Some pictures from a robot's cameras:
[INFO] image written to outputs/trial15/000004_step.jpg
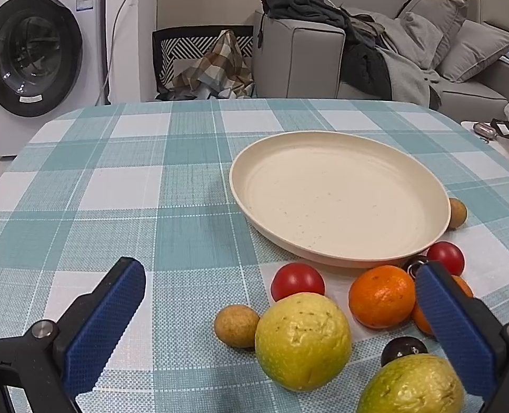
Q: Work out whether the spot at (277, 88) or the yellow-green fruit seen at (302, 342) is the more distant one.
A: the spot at (277, 88)
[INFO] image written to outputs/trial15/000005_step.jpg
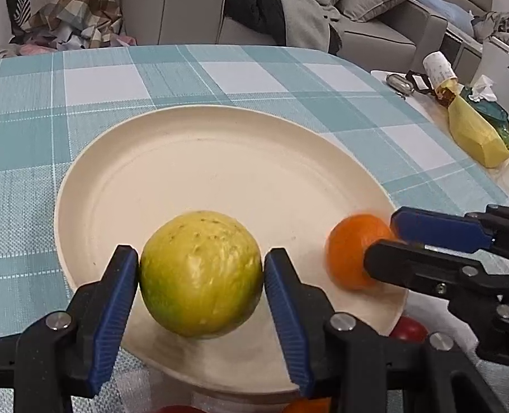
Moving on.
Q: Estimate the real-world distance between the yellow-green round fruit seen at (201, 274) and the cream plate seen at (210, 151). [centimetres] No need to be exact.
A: 15cm
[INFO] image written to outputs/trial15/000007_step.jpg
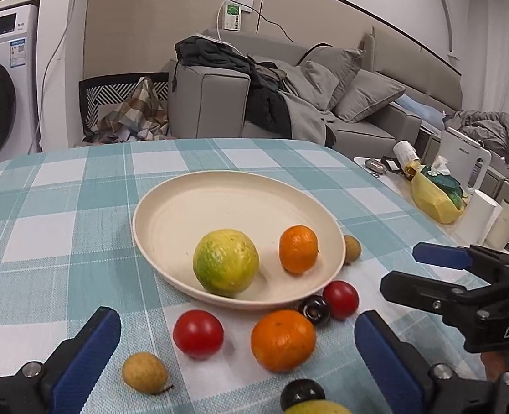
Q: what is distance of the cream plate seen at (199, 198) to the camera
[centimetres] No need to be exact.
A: 31cm
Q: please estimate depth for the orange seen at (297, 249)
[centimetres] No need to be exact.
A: 22cm
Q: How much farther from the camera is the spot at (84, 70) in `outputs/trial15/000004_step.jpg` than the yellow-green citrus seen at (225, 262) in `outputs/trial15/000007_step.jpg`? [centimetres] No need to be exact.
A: 82cm
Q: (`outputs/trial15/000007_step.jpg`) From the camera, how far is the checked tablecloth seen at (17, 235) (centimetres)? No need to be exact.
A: 21cm
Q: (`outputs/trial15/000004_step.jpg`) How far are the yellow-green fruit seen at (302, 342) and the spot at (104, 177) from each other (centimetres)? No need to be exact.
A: 26cm
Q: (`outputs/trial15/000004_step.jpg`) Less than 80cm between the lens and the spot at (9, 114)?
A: no
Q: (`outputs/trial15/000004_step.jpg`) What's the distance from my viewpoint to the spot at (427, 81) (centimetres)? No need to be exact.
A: 102cm
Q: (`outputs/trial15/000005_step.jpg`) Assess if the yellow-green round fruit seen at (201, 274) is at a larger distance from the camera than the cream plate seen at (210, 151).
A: no
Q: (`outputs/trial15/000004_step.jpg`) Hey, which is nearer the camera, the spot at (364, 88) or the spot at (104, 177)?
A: the spot at (104, 177)
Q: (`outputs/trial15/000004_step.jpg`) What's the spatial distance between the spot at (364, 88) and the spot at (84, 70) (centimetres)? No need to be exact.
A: 101cm
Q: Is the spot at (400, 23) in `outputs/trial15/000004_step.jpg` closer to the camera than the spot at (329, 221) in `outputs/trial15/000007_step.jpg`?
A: no
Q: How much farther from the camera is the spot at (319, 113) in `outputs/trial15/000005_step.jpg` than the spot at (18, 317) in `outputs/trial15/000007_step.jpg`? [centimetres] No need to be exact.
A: 20cm
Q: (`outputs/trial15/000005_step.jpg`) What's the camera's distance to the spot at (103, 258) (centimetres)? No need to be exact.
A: 16cm
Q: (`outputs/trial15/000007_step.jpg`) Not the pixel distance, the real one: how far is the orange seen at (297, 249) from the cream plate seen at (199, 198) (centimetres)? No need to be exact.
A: 14cm
